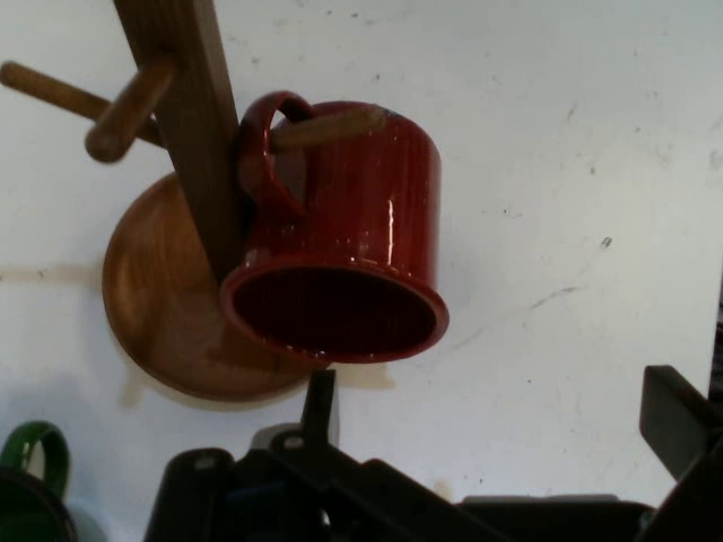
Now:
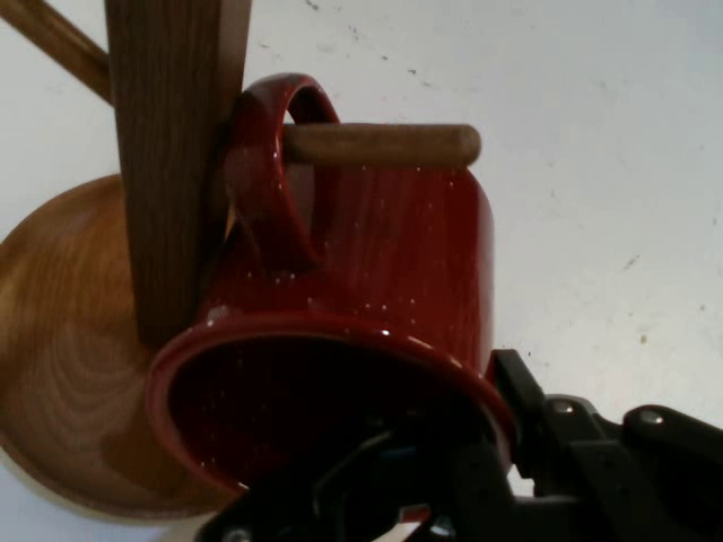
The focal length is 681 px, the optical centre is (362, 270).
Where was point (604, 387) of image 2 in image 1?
[568, 217]
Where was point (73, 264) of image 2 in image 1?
[158, 250]
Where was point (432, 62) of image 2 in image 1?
[368, 2]
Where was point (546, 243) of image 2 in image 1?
[498, 120]
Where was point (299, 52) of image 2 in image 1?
[261, 33]
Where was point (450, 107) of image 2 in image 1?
[393, 35]
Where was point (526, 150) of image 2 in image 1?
[465, 49]
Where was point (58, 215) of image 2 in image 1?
[134, 219]
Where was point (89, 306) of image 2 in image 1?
[179, 275]
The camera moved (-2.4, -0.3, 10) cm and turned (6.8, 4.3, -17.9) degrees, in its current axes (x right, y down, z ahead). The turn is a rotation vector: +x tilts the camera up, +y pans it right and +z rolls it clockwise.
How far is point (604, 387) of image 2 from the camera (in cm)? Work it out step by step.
Match in image 1: (568, 217)
Lens distortion: small
Without the rotation = (568, 217) rotated by (-6.8, -4.3, 17.9) degrees = (508, 354)
Shift in x = 508 - 604 = -96 px
Pixels from centre = 508 - 362 = 146 px
Depth = (focal length * move right - pixels from centre * move ahead) / shift = (681 * (-2.4) - 146 * 10) / (-96) = (-1634.4 - 1460) / (-96) = -3094.4 / (-96) = 32.2 cm
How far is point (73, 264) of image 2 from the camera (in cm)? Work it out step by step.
Match in image 1: (158, 250)
Lens distortion: small
Without the rotation = (158, 250) rotated by (-6.8, -4.3, 17.9) degrees = (106, 259)
Shift in x = 106 - 73 = 33 px
Pixels from centre = 106 - 362 = -256 px
Depth = (focal length * move right - pixels from centre * move ahead) / shift = (681 * (-2.4) - (-256) * 10) / 33 = (-1634.4 - (-2560)) / 33 = 925.6 / 33 = 28.0 cm
